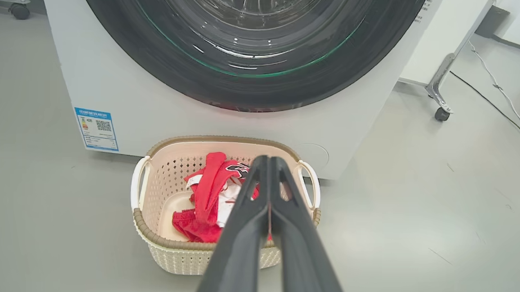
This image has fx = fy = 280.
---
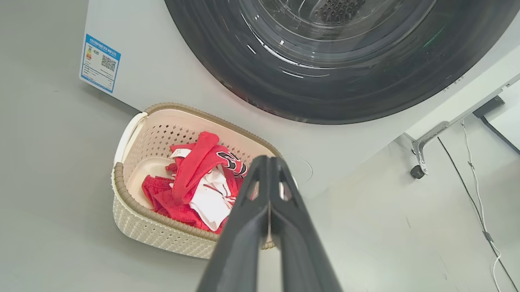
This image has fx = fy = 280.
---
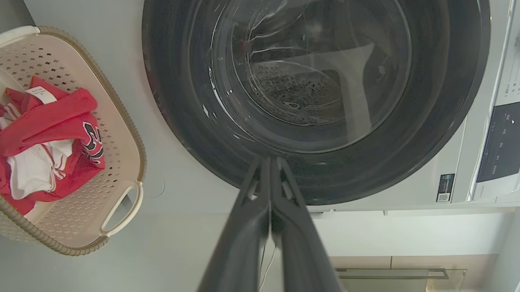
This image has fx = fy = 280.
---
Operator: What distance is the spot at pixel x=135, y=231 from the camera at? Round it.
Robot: 74 cm
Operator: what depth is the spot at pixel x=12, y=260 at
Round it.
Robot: 42 cm
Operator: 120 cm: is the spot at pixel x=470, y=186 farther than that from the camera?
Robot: no
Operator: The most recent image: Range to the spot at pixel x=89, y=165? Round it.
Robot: 42 cm
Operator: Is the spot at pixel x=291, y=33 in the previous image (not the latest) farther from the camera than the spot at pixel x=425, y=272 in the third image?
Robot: no
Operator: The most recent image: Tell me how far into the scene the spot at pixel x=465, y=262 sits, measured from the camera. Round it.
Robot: 299 cm
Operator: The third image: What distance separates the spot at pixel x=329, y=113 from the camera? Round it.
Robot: 47 cm
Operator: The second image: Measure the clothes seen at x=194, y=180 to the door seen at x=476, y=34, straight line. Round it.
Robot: 44 cm
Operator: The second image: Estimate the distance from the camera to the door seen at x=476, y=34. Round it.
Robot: 34 cm
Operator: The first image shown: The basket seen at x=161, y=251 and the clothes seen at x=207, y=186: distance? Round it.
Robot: 13 cm
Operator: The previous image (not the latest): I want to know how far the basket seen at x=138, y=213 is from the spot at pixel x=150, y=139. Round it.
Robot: 16 cm
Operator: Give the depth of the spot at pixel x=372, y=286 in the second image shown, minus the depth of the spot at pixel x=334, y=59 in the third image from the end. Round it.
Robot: 34 cm
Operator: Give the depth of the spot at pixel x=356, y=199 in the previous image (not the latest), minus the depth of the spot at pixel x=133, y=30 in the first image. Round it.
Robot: 52 cm
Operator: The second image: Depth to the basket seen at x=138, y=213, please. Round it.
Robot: 35 cm
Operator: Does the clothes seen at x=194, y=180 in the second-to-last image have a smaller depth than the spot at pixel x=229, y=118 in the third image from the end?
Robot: yes
